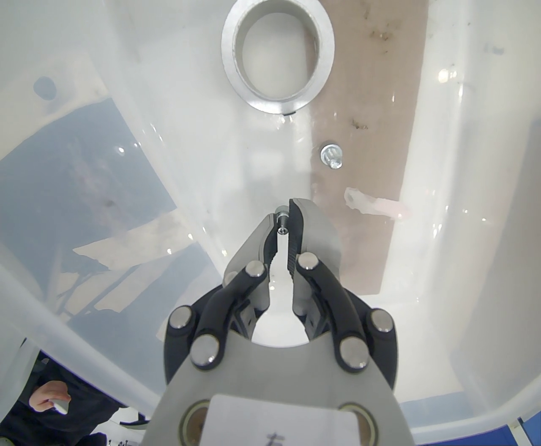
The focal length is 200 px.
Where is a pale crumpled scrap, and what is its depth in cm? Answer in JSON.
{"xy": [376, 205], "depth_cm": 14.2}
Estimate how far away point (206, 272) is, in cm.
15.9
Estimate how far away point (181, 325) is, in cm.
6.7
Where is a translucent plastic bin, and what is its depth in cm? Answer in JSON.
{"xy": [465, 210], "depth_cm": 14.5}
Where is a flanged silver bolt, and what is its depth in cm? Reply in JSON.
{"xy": [331, 156], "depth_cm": 12.1}
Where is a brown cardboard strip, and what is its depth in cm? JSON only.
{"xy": [371, 126], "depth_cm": 11.6}
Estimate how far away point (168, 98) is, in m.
0.106
